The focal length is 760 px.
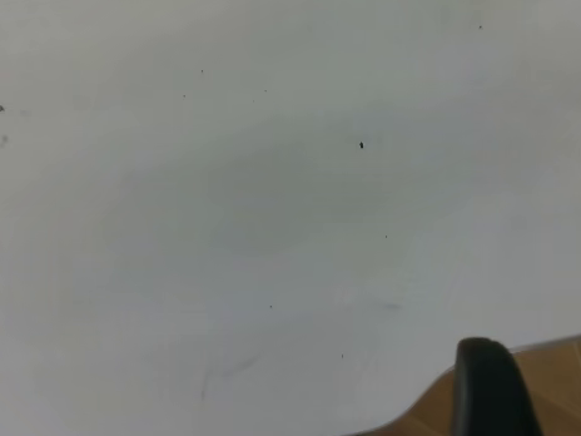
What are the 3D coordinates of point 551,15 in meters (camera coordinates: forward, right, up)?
(0.468, 0.160, 0.124)

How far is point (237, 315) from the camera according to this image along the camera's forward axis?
42.0 centimetres

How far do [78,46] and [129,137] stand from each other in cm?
7.1

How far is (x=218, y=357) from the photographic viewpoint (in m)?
0.413

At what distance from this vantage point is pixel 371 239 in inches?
16.88

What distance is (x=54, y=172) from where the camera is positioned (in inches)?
17.89

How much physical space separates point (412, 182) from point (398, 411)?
12.9cm

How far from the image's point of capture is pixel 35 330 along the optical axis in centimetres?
42.4

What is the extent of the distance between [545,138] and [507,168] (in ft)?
0.097

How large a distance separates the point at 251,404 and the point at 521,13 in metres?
0.285

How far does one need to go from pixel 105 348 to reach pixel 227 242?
3.40 inches

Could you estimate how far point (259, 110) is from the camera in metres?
0.460

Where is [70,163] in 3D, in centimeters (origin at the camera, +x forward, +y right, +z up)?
(45.5, -12.8, 3.2)

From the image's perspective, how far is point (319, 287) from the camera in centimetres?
42.2

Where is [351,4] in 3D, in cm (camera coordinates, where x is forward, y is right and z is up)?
(47.9, 3.8, 13.4)

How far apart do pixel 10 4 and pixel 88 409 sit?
25.9cm

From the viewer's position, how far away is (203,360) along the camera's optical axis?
0.413m

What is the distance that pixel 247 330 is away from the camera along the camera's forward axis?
0.417 m
